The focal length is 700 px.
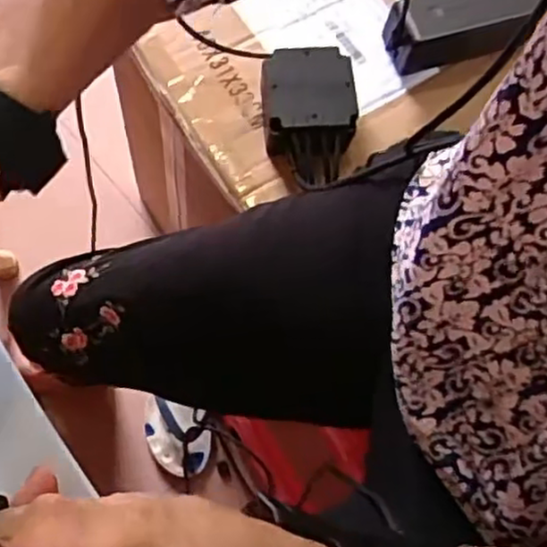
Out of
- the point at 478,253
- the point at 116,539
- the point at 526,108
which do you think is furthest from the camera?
the point at 478,253

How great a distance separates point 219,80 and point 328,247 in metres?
0.231

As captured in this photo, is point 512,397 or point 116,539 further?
point 512,397

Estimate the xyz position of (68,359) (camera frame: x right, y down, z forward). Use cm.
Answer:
(-16.8, 7.0, 56.1)

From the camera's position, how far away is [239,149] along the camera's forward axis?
63.0 cm

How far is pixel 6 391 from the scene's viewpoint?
31.4 centimetres

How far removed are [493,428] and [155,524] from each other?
0.726 feet

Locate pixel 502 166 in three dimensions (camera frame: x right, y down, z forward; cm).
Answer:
(10.0, -4.7, 32.2)

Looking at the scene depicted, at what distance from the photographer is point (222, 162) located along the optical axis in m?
0.628

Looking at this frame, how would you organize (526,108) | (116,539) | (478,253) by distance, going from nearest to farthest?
(116,539) → (526,108) → (478,253)

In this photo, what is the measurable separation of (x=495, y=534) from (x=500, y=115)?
0.772 feet

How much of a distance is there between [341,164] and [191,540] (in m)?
0.442

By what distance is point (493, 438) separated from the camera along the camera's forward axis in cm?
39.7

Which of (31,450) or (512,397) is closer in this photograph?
(31,450)

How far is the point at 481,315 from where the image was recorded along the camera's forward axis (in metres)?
0.388

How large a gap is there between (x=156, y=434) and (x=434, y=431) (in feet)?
2.046

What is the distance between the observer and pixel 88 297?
0.535 metres

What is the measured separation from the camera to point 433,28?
2.047 ft

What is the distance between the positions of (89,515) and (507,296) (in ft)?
0.779

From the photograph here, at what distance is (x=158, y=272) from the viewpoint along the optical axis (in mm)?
523

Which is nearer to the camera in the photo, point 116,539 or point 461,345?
point 116,539

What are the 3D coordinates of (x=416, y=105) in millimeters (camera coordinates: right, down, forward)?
(128, -153, 657)

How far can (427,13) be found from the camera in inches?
24.73
